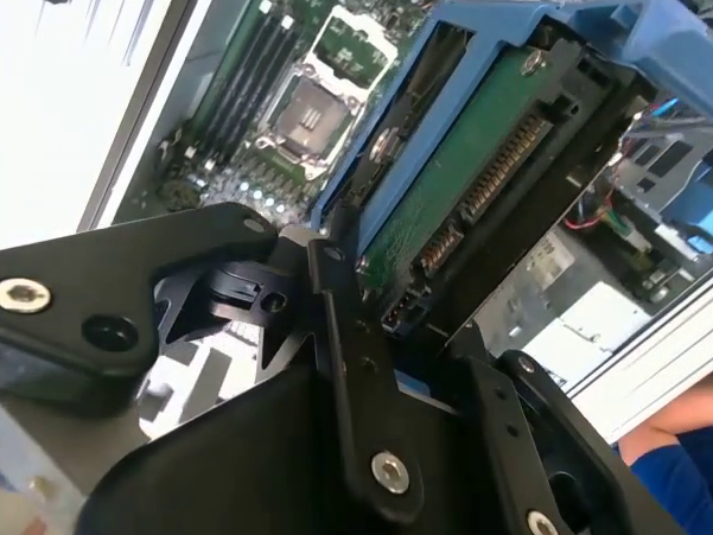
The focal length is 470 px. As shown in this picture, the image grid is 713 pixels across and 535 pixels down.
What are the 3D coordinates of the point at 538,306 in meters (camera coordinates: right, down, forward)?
(0.156, 0.034, 0.400)

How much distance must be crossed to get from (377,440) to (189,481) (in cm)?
2.6

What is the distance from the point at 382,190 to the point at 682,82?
80 mm

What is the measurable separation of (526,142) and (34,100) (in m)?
0.544

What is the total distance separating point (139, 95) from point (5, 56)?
27.3cm

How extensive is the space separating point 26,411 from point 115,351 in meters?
0.013

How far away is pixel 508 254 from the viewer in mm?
104

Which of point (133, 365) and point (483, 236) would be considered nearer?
point (133, 365)

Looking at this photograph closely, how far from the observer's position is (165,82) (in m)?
0.297

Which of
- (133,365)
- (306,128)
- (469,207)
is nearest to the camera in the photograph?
(133,365)

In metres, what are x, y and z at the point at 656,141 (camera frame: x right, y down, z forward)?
(0.240, -0.101, 0.368)

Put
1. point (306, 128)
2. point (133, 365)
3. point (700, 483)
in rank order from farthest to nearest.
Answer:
point (700, 483), point (306, 128), point (133, 365)

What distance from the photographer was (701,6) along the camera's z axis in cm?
30.5

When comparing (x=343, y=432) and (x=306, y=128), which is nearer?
(x=343, y=432)

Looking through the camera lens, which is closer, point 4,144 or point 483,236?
point 483,236

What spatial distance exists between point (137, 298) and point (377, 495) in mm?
47

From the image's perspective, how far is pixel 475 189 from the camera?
0.332 ft

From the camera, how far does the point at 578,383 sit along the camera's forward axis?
0.402 m

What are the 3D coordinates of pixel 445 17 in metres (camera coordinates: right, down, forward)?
(0.030, -0.084, 0.155)

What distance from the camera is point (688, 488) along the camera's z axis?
76.8 cm

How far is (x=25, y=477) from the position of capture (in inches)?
2.50

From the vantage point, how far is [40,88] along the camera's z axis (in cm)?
46.9

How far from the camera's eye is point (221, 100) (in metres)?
0.442
